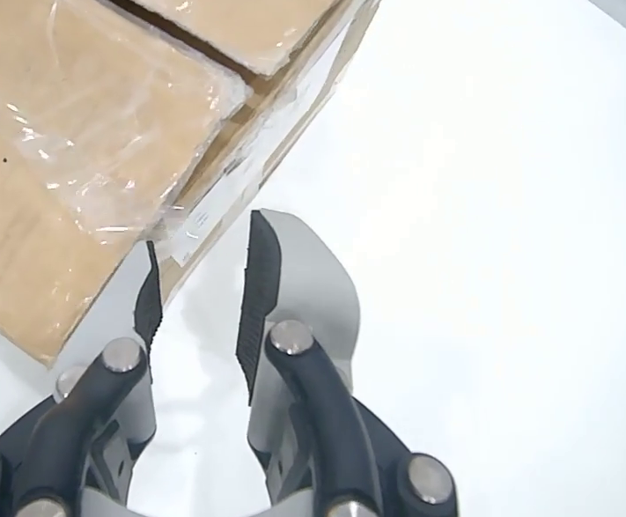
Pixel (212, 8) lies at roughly 14.2 centimetres from the camera.
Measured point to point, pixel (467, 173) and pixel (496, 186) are 2.2 centimetres apart.
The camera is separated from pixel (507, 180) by 34.8 centimetres.
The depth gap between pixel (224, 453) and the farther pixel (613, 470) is 4.6 centimetres.
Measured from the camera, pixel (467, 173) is 34.3 centimetres away.
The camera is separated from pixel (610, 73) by 37.0 centimetres.
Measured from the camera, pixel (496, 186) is 34.6 centimetres away.
